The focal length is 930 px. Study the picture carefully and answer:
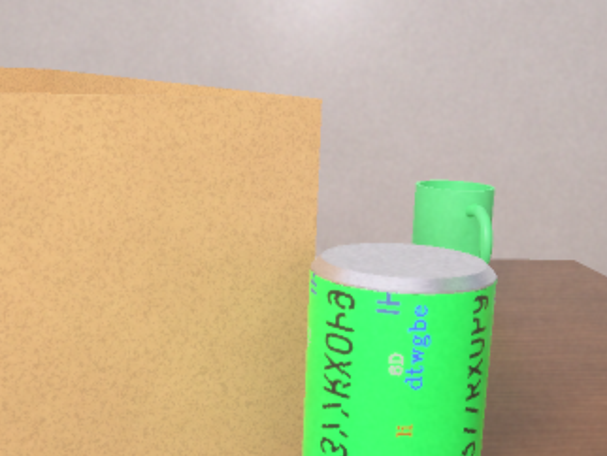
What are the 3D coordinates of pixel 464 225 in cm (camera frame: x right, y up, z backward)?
(13.3, 0.2, -76.2)

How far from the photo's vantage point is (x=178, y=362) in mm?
380

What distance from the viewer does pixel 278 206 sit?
15.42 inches

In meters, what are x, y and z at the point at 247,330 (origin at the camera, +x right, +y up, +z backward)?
(-0.024, -0.044, -0.394)

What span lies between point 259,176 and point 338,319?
0.243ft

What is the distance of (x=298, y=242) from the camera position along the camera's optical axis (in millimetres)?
400

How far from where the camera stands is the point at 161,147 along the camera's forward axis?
1.181ft

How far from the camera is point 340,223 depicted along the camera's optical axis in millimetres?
2903

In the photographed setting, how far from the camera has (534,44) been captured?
2.77m

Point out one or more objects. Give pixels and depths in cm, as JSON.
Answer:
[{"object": "can", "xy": [394, 392], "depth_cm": 34.1}]

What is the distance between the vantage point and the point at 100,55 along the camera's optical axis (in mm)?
2863

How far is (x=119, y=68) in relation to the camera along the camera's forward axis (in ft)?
9.40

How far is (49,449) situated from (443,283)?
165 mm
